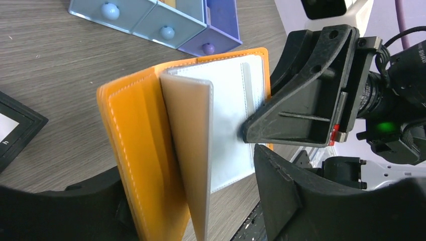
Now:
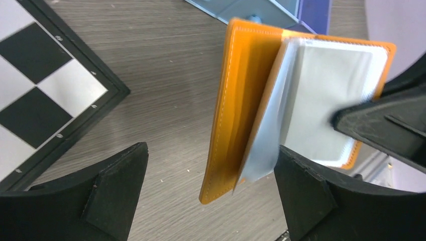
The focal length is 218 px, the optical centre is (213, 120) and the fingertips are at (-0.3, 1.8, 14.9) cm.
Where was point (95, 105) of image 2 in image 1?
[6, 141]
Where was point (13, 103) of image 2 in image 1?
out of view
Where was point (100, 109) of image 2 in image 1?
[13, 144]
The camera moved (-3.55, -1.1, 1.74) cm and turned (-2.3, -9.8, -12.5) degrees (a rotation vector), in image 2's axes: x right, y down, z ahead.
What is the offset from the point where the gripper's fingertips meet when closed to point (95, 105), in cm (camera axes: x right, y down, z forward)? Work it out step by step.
Same point in image 1: (6, 141)
Lens distortion: small
With the camera's turn undone = (6, 141) rotated by (2.3, 9.8, 12.5) degrees = (68, 94)
Parallax in x = 68 − 95 = -27 px
Pixels from centre = 68 − 213 = -145 px
Depth = (focal length × move right − pixels from centre × move ahead) / parallax = (218 × (-3.55) − (-145) × 1.74) / (-27) = (-773.9 − (-252.3)) / (-27) = -521.6 / (-27) = 19.3 cm
Right of the camera = (x − centre x) × depth / focal length = (95 − 213) × 19.3 / 218 = -10.4 cm
Down from the camera = (y − centre y) × depth / focal length = (105 − 120) × 19.3 / 218 = -1.3 cm
From the fingertips = (right, down, depth) − fingertips = (-10.4, -1.3, 19.3) − (-0.3, 1.8, 14.9) = (-10.1, -3.1, 4.4) cm
Between the fingers? no
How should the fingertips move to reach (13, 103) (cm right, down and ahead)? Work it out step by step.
Same point in image 1: out of view, so can't triangulate
Depth by eye ≈ 15.8 cm
Right of the camera ≈ -14.7 cm
Down from the camera ≈ -1.3 cm
From the fingertips = (right, down, depth) − fingertips = (-14.7, -1.3, 15.8) − (-0.3, 1.8, 14.9) = (-14.4, -3.1, 0.9) cm
Between the fingers? no
